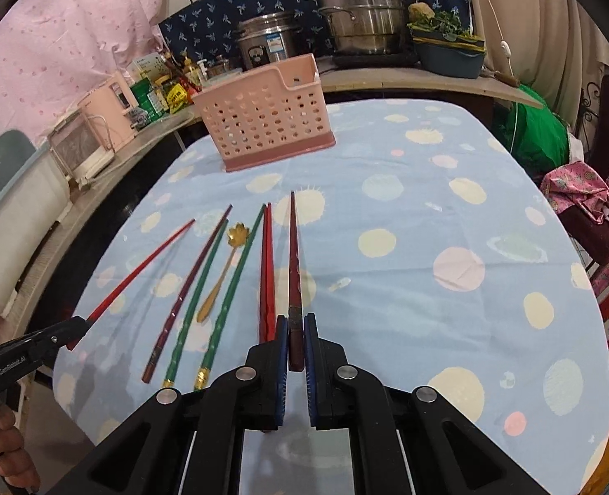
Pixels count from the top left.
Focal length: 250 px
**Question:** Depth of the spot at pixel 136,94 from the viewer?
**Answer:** ~0.641 m

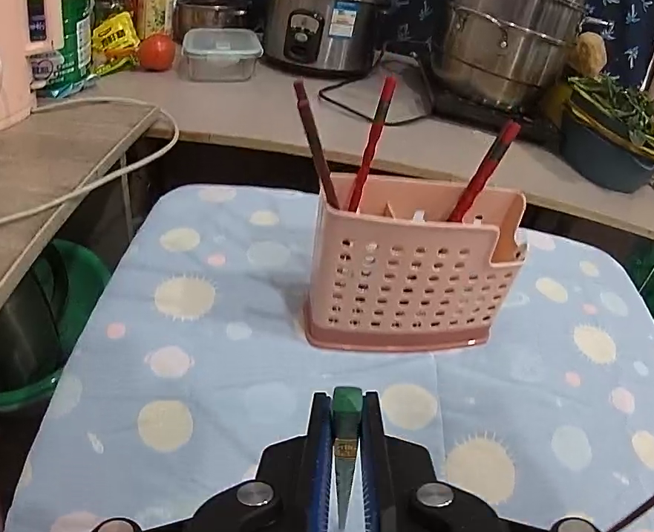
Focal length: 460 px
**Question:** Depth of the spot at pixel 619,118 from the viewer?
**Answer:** ~0.648 m

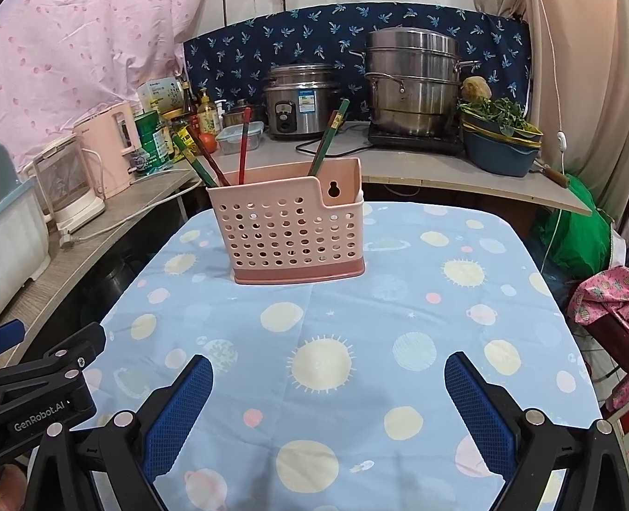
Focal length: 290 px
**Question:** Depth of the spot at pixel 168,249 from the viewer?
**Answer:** ~0.510 m

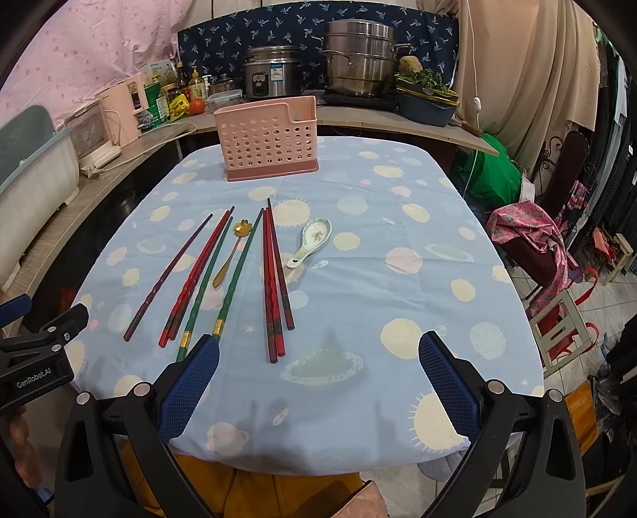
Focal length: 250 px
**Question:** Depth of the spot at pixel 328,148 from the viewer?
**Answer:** ~0.549 m

